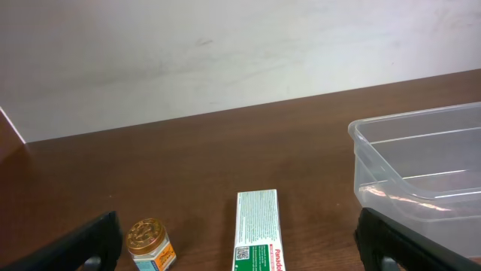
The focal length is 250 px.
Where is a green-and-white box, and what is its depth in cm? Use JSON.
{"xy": [258, 247], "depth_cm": 24.4}
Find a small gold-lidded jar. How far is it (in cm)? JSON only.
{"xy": [149, 245], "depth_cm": 23.8}
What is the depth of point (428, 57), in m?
0.600
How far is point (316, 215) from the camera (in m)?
0.303
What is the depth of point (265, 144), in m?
0.464
